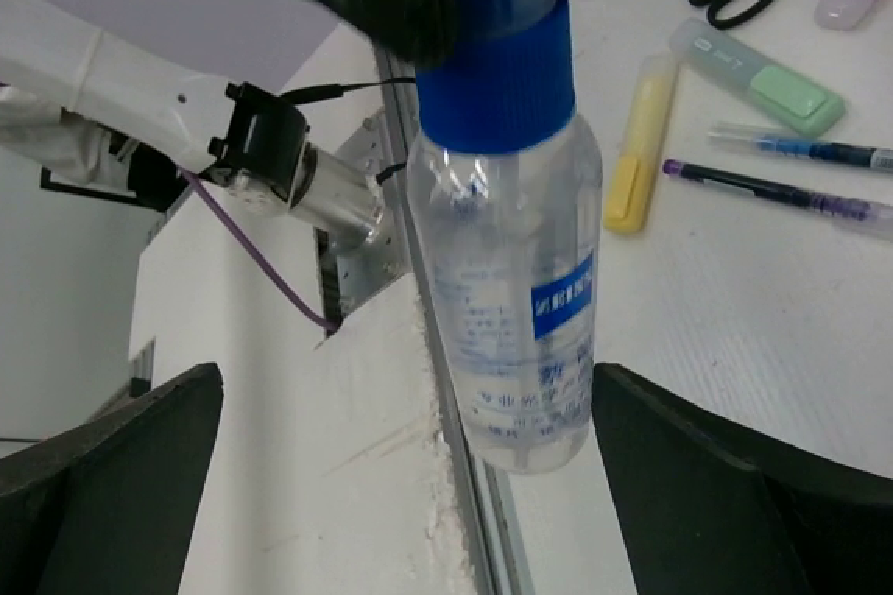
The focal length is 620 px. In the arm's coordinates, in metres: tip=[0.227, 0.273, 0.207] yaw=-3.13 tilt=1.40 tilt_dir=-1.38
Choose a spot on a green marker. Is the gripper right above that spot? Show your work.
Green marker: at (769, 84)
Where the gripper would land: (743, 481)
Error right in the image ≈ 0.067 m
Error up in the image ≈ 0.192 m
Image right, in the arm's axes = (cos(yaw), sin(yaw)) = (cos(-3.13), sin(-3.13)) = (-1.000, -0.012)
Image up, in the arm's axes = (-sin(yaw), cos(yaw)) = (0.012, -1.000)
Move = error right × image right + error up × image up = 0.067 × (-1.000, -0.012) + 0.192 × (0.012, -1.000) = (-0.065, -0.193) m
New position = tip + move = (0.227, 0.273) + (-0.065, -0.193) = (0.162, 0.080) m
Distance to move = √((-0.065)² + (-0.193)²) = 0.204 m
Lined up (within 0.02 m)? 0.204 ≥ 0.02, so no
